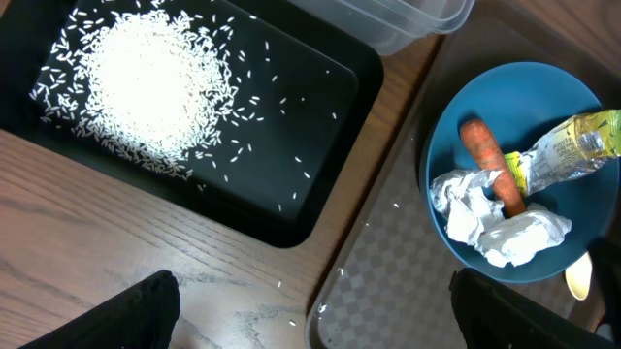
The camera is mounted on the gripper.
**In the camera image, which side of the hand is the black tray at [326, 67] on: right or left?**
Right.

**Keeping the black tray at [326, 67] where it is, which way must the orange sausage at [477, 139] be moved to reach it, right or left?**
Left.

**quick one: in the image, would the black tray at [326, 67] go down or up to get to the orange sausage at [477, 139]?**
Down.

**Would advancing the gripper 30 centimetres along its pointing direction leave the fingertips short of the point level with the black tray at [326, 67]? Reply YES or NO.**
NO.

